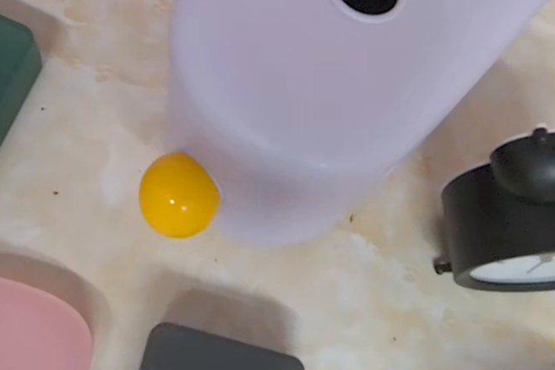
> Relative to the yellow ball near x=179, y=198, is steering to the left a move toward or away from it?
toward
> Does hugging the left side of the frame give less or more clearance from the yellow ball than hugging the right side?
less
